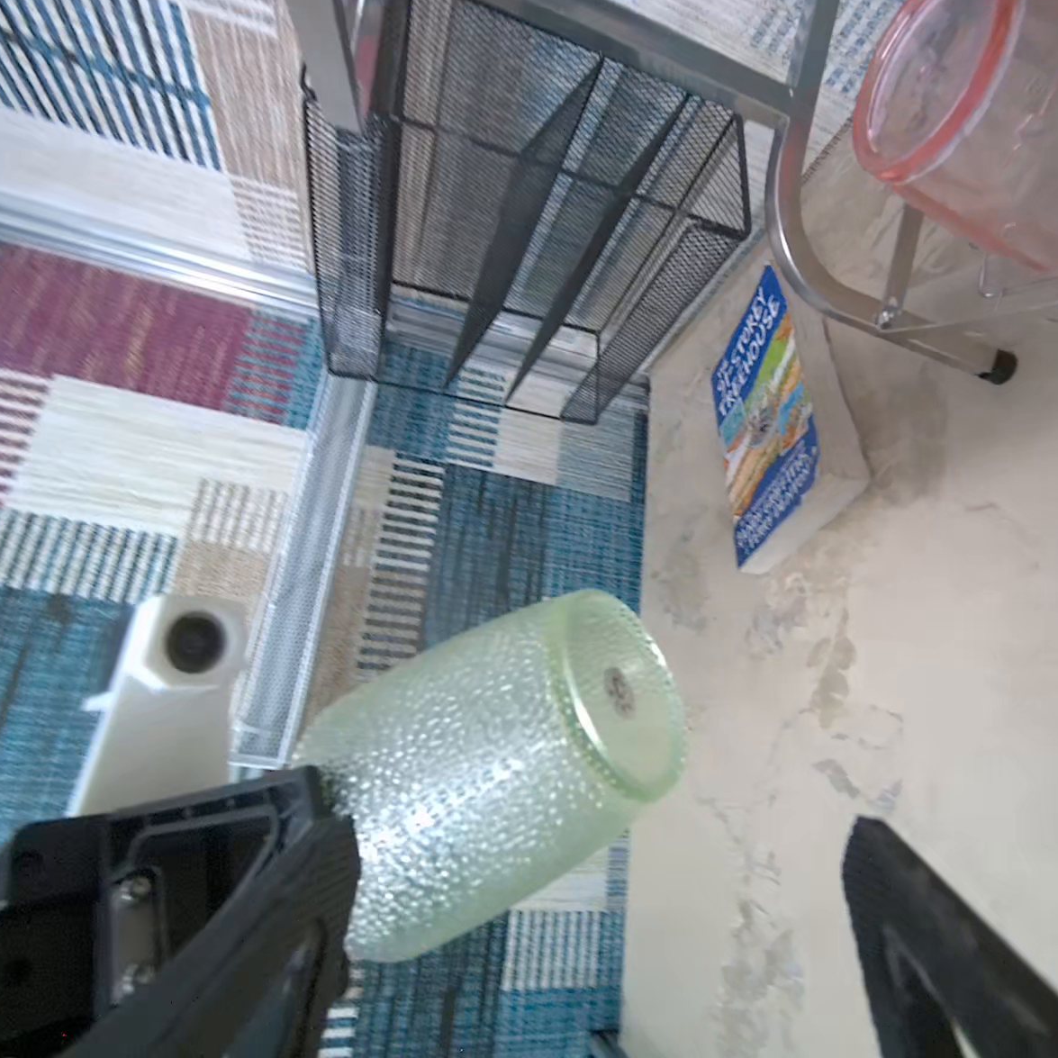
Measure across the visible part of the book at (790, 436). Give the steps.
Physical size ≈ 20.9 cm
Edge pixels: (766, 268), (805, 539)
Size in pixels = √((805 − 766)² + (539 − 268)²) = 274 px
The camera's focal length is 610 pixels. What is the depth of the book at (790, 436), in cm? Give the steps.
Distance from the camera = focal length × physical size ÷ size in pixels = 610 × 20.9 ÷ 274 = 46.5 cm
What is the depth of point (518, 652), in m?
0.15
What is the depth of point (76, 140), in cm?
57.0
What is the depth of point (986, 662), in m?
0.30
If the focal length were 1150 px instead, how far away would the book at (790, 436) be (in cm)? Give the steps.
Distance from the camera = focal length × physical size ÷ size in pixels = 1150 × 20.9 ÷ 274 = 87.7 cm
